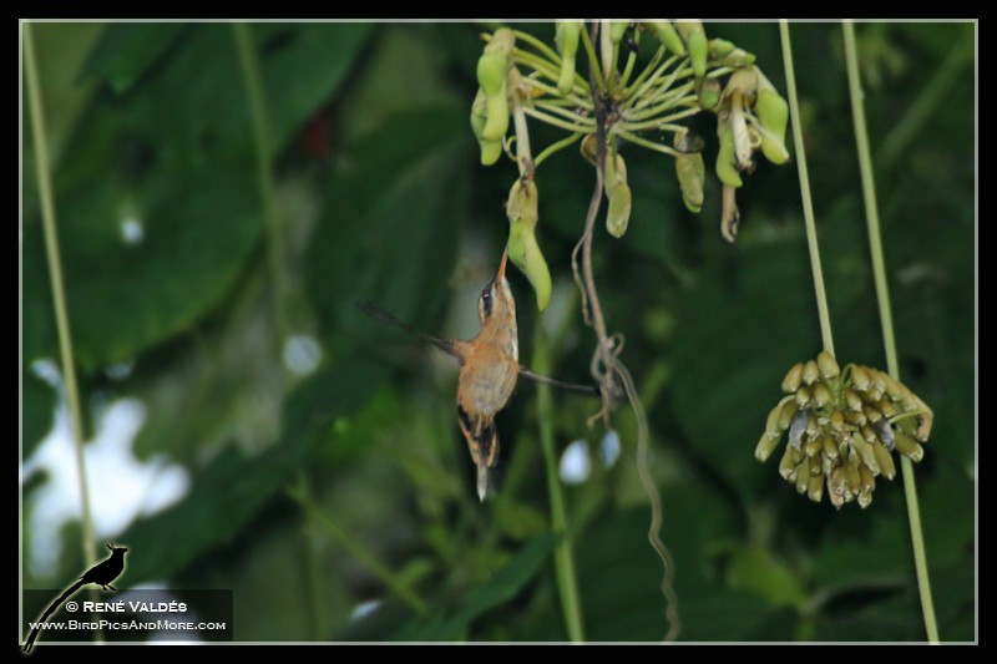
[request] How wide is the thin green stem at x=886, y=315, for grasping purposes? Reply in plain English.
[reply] A grasp on the thin green stem at x=886, y=315 requires a jaw opening of about 4mm.
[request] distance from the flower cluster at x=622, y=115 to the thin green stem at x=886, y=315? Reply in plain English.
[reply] The segment joining the flower cluster at x=622, y=115 and the thin green stem at x=886, y=315 has a length of 155mm.
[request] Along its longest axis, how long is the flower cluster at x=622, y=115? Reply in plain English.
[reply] The real-world length of the flower cluster at x=622, y=115 comes to approximately 121mm.
